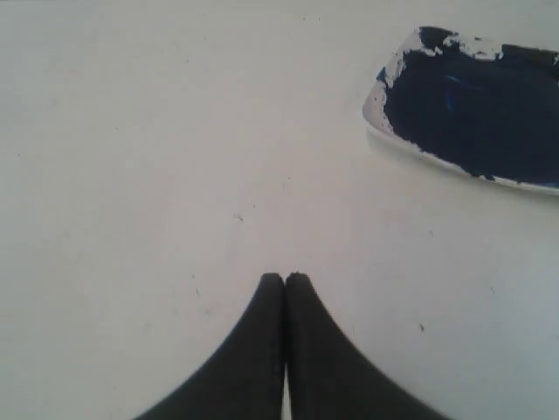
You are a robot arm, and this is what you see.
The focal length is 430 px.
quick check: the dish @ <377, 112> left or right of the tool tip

right

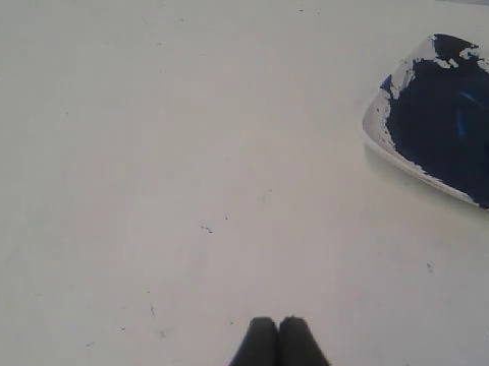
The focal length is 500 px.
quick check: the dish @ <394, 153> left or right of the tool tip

right

